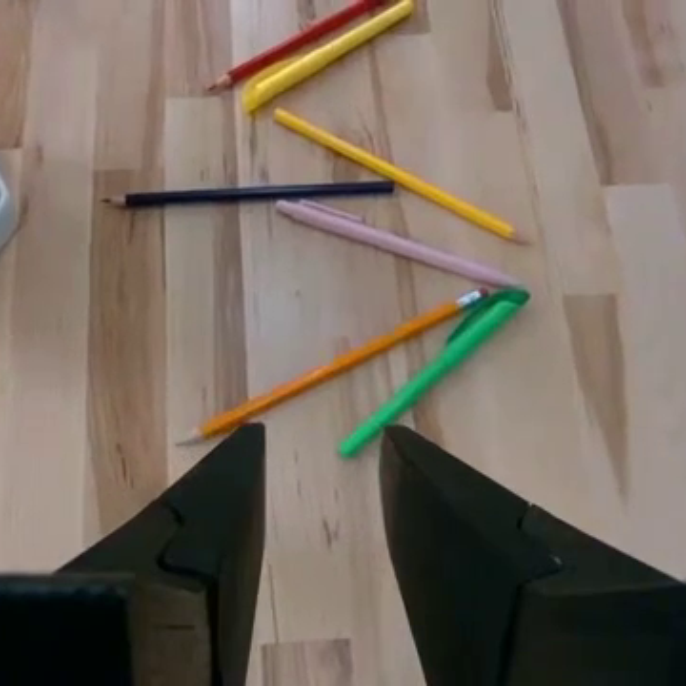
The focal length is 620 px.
(1) Along the gripper's pointing direction, would the orange pencil @ (330, 368) lie beyond a 30 cm advance?
Solution: No.
(2) Are the jaws nearer the dark pencil @ (256, 191) or the green pen @ (435, 368)?
Solution: The green pen.
(3) Which way should the end effector shift to line up with the pale pink pen @ (397, 242), left or right?
Solution: Right.
(4) Report the distance the pale pink pen @ (397, 242) lies ahead of the fingertips along the gripper's heading. (in centimeters)
Solution: 26.4 cm.
